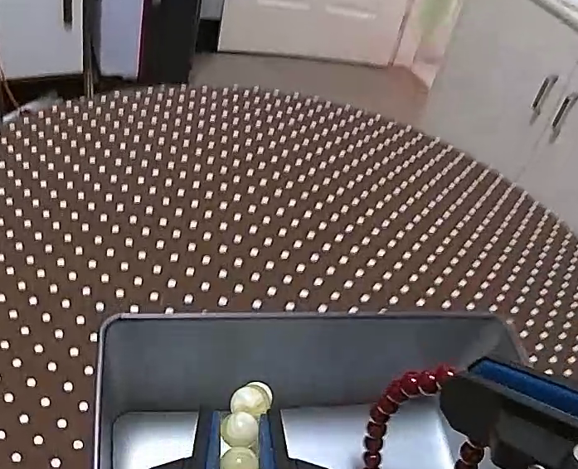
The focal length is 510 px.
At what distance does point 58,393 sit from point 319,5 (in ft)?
7.07

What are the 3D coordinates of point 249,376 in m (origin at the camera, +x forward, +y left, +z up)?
(0.180, 0.014, -0.051)

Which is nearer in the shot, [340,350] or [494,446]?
[494,446]

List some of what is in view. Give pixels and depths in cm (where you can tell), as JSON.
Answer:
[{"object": "open silver tin", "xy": [303, 336], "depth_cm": 16.8}, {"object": "dark red bead bracelet", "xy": [381, 427]}]

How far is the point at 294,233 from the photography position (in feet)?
0.95

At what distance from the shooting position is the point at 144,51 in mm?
1603

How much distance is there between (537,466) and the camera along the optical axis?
0.333 ft

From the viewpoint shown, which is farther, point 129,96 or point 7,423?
point 129,96

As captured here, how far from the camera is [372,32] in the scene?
2208mm

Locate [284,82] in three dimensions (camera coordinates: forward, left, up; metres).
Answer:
(2.008, 0.012, 0.619)

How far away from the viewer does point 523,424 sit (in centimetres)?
11.4

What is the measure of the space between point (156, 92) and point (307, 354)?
273 millimetres

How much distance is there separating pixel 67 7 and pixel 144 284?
53.10 inches

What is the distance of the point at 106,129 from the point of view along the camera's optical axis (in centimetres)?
32.7

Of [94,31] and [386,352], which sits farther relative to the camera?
[94,31]

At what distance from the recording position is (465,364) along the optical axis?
0.629 ft

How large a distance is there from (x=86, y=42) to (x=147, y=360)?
4.973 feet

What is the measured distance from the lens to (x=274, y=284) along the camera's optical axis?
0.26m
